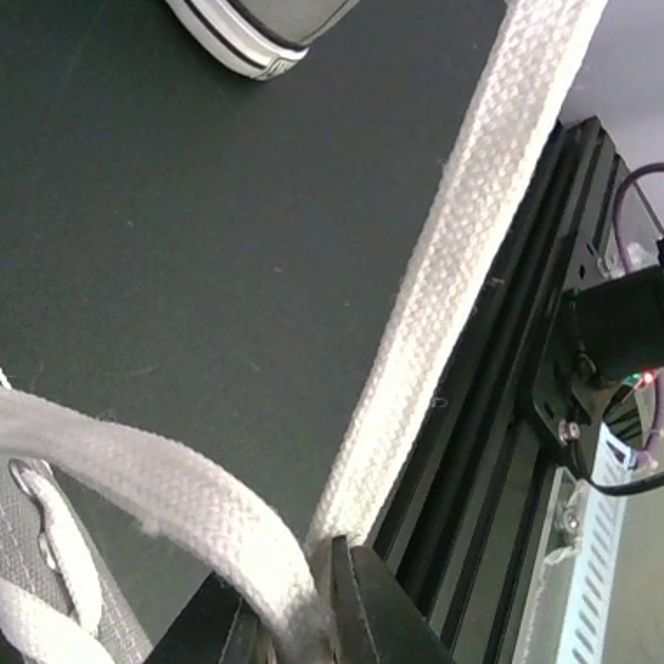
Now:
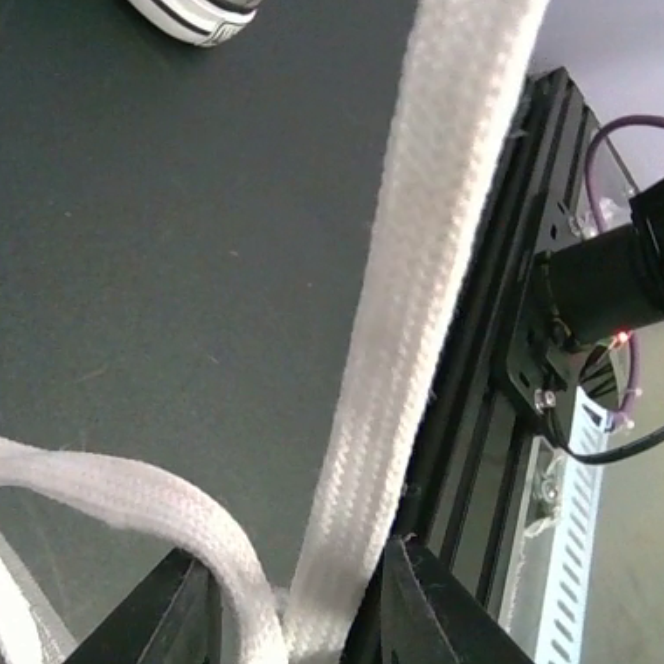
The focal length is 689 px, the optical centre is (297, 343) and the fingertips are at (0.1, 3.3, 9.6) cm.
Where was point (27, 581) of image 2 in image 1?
[88, 538]
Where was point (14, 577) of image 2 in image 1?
[79, 530]
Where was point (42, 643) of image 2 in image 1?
[102, 593]
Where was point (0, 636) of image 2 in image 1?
[69, 579]
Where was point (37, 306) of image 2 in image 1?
[99, 304]
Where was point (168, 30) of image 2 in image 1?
[227, 63]
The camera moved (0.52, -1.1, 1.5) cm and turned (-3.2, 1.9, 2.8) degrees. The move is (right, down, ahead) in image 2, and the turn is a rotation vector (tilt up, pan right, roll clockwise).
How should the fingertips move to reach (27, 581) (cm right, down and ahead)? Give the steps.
In image 1: (88, 538)
Lens distortion: small
Corrected for the turn = (88, 538) rotated by (3.2, -1.9, -2.8) degrees = (75, 509)
Shift in y = 509 - 581 = -72 px
Pixels from centre = 509 - 343 = 166 px
Depth = (focal length × move down - pixels from centre × move ahead) / shift = (689 × (-1.1) - 166 × 1.5) / (-72) = (-757.9 - 249) / (-72) = -1006.9 / (-72) = 14.0 cm
Right of the camera = (x - centre x) × depth / focal length = (27 - 297) × 14.0 / 689 = -5.5 cm
Down from the camera = (y - centre y) × depth / focal length = (581 - 343) × 14.0 / 689 = 4.8 cm
Offset = (right, down, depth) - fingertips = (-5.5, 4.8, 14.0) - (0.1, 3.3, 9.6) = (-5.6, 1.5, 4.4) cm
Between the fingers? no
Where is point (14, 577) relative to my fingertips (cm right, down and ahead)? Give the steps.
In image 1: (79, 530)
Lens distortion: small
Corrected for the turn = (79, 530) rotated by (3.2, -1.9, -2.8) degrees = (65, 502)
Shift in y = 502 - 577 = -75 px
Pixels from centre = 502 - 343 = 159 px
Depth = (focal length × move down - pixels from centre × move ahead) / shift = (689 × (-1.1) - 159 × 1.5) / (-75) = (-757.9 - 238.5) / (-75) = -996.4 / (-75) = 13.3 cm
Right of the camera = (x - centre x) × depth / focal length = (14 - 297) × 13.3 / 689 = -5.5 cm
Down from the camera = (y - centre y) × depth / focal length = (577 - 343) × 13.3 / 689 = 4.5 cm
Offset = (right, down, depth) - fingertips = (-5.5, 4.5, 13.3) - (0.1, 3.3, 9.6) = (-5.6, 1.2, 3.7) cm
Between the fingers? no
